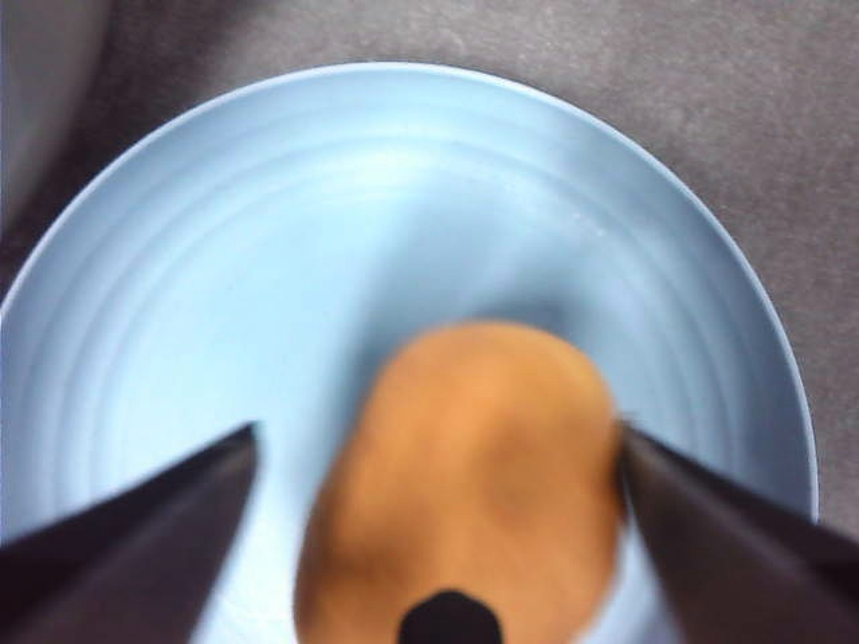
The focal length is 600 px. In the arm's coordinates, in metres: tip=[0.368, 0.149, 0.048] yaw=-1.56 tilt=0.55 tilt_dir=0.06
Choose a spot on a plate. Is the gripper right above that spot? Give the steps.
Plate: pixel (334, 269)
Spot straight below the gripper: (439, 436)
Error right in the image ≈ -0.031 m
Error up in the image ≈ 0.045 m
Image right, in the arm's axes = (cos(yaw), sin(yaw)) = (cos(-1.56), sin(-1.56)) = (0.011, -1.000)
Image up, in the arm's axes = (-sin(yaw), cos(yaw)) = (1.000, 0.011)
Move = error right × image right + error up × image up = -0.031 × (0.011, -1.000) + 0.045 × (1.000, 0.011) = (0.045, 0.031) m
New position = tip + move = (0.368, 0.149) + (0.045, 0.031) = (0.413, 0.180) m
Length of the move = √(0.045² + 0.031²) = 0.055 m
Lined up (within 0.02 m)? 0.055 ≥ 0.02, so no
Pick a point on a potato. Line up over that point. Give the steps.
Potato: pixel (469, 470)
Spot straight below the gripper: (439, 436)
Error right in the image ≈ 0.006 m
Error up in the image ≈ -0.005 m
Image right, in the arm's axes = (cos(yaw), sin(yaw)) = (cos(-1.56), sin(-1.56)) = (0.011, -1.000)
Image up, in the arm's axes = (-sin(yaw), cos(yaw)) = (1.000, 0.011)
Move = error right × image right + error up × image up = 0.006 × (0.011, -1.000) + (-0.005) × (1.000, 0.011) = (-0.005, -0.006) m
New position = tip + move = (0.368, 0.149) + (-0.005, -0.006) = (0.363, 0.143) m
Length of the move = √((-0.005)² + (-0.006)²) = 0.008 m
Lined up before moving (within 0.02 m)? 0.008 < 0.02, so yes
